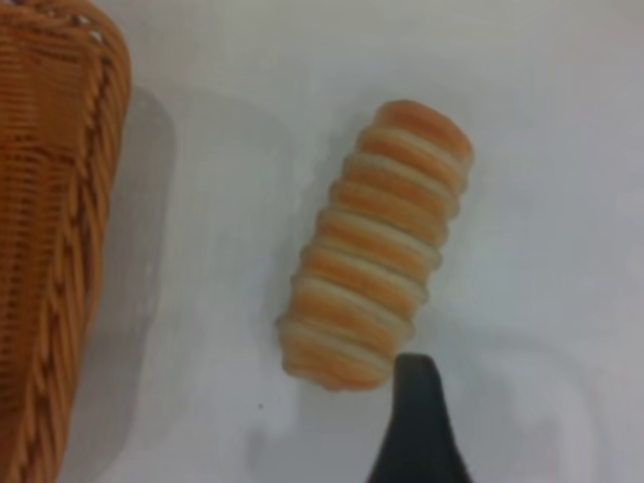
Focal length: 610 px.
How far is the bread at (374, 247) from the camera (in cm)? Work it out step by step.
True size ≈ 14.2 cm
Edges: (322, 385), (428, 108)
Size in pixels = √((428 − 322)² + (385 − 108)²) = 297 px
Distance = focal length × true size / size in pixels = 610 × 14.2 / 297 = 29.2 cm
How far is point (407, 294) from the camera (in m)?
0.28
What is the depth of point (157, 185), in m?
0.32
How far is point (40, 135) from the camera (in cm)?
29.8
